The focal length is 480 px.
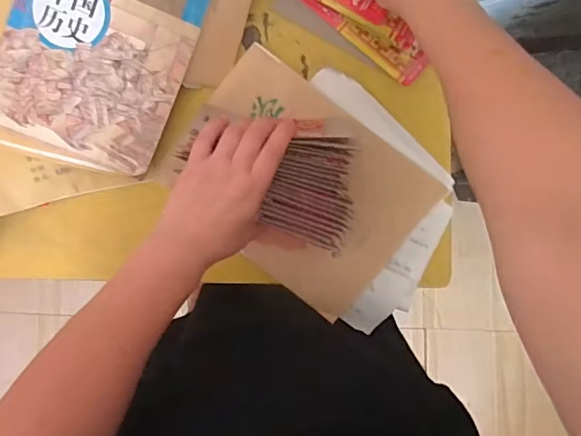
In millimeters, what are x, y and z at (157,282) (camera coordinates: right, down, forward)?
(-98, 47, 351)

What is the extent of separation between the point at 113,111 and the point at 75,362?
0.896ft

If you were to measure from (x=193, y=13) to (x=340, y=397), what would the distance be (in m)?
0.41

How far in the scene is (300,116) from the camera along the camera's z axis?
0.53 m

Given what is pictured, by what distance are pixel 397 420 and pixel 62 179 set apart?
0.42 meters

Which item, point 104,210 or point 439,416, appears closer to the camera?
point 439,416

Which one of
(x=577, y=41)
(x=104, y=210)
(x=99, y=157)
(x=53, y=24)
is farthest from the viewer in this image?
(x=577, y=41)

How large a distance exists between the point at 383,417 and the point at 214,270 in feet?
0.67

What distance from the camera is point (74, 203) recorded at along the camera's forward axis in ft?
1.77

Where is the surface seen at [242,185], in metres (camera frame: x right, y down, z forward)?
(-0.042, -0.029, 0.416)

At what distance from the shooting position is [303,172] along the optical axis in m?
0.45

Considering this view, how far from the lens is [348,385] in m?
0.51

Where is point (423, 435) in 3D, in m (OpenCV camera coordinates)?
(0.109, 0.183, 0.465)

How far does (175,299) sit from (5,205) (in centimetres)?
28.7

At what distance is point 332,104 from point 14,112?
0.34 metres

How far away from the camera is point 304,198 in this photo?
457mm

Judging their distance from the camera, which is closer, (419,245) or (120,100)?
(120,100)

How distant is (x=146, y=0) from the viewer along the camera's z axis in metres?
0.44

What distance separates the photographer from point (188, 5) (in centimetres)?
46.0

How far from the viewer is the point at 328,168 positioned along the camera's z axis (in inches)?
17.98

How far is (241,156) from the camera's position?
41.8 centimetres

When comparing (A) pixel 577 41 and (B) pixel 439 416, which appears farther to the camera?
(A) pixel 577 41

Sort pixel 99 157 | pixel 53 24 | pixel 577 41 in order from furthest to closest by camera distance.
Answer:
pixel 577 41, pixel 99 157, pixel 53 24
